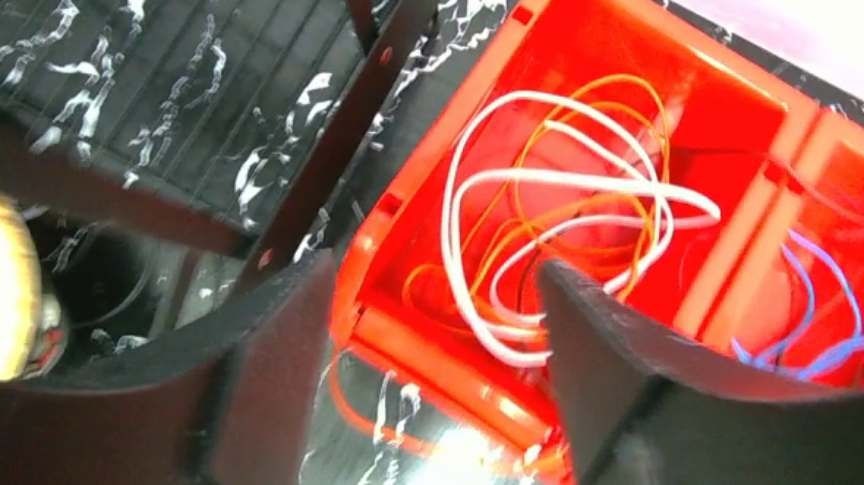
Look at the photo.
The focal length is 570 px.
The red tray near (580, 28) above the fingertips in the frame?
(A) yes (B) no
(A) yes
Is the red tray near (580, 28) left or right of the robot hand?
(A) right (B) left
(A) right
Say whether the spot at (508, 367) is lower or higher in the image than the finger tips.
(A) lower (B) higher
(A) lower
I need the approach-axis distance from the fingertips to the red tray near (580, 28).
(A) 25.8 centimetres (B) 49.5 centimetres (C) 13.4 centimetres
(C) 13.4 centimetres
